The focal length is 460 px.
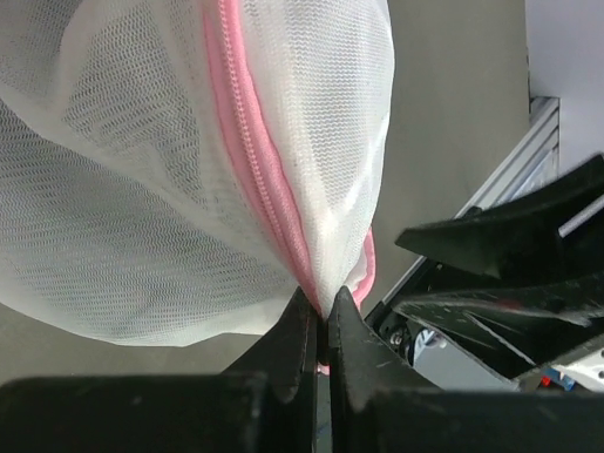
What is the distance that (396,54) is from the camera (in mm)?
376

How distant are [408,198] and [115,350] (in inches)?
11.48

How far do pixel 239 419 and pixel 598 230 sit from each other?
0.26 metres

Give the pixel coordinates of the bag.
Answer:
[116, 167]

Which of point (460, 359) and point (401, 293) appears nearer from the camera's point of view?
point (401, 293)

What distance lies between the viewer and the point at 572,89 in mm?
583

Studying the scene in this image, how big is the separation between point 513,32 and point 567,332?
385 mm

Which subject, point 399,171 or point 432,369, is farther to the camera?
point 432,369

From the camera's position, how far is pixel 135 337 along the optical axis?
0.564 ft

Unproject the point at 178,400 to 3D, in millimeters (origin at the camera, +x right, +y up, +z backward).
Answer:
(-9, -13, -33)

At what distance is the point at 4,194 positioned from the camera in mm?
171

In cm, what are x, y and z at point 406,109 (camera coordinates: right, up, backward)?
(9.2, 10.3, -40.3)

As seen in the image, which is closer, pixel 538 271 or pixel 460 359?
pixel 538 271

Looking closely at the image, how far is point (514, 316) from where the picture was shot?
23.0 cm

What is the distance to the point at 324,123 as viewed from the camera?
0.427 feet

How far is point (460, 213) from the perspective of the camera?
0.52 metres

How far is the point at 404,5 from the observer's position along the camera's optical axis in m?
0.36

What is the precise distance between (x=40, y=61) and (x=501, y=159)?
51.2 cm
